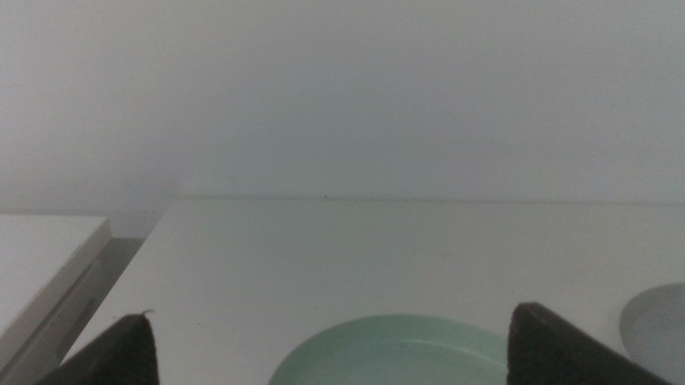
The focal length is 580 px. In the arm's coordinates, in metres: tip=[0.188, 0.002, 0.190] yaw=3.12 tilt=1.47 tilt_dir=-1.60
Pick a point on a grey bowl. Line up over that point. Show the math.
Grey bowl: at (677, 324)
Where the gripper would land: below the image
Offset right in the image: about 0.273 m
Offset up in the image: about 0.252 m
Image right, in the arm's axes = (cos(yaw), sin(yaw)) = (cos(3.12), sin(3.12)) = (-1.000, 0.022)
Image up, in the arm's axes = (-sin(yaw), cos(yaw)) = (-0.022, -1.000)
Move = offset right * image right + offset up * image up = 0.273 * (-1.000, 0.022) + 0.252 * (-0.022, -1.000) = (-0.279, -0.246) m
Target = tip + move = (0.188, 0.002) + (-0.279, -0.246) = (-0.091, -0.244) m
Length of the move = sqrt((-0.279)^2 + (-0.246)^2) = 0.372 m
Already lined up (within 0.02 m)? 0.372 >= 0.02, so no
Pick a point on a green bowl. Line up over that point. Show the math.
Green bowl: at (397, 375)
Where the gripper would land: below the image
Offset right in the image: about 0.058 m
Offset up in the image: about 0.199 m
Image right, in the arm's axes = (cos(yaw), sin(yaw)) = (cos(3.12), sin(3.12)) = (-1.000, 0.022)
Image up, in the arm's axes = (-sin(yaw), cos(yaw)) = (-0.022, -1.000)
Move = offset right * image right + offset up * image up = 0.058 * (-1.000, 0.022) + 0.199 * (-0.022, -1.000) = (-0.062, -0.198) m
Target = tip + move = (0.188, 0.002) + (-0.062, -0.198) = (0.126, -0.196) m
Length of the move = sqrt((-0.062)^2 + (-0.198)^2) = 0.207 m
Already lined up (within 0.02 m)? 0.207 >= 0.02, so no
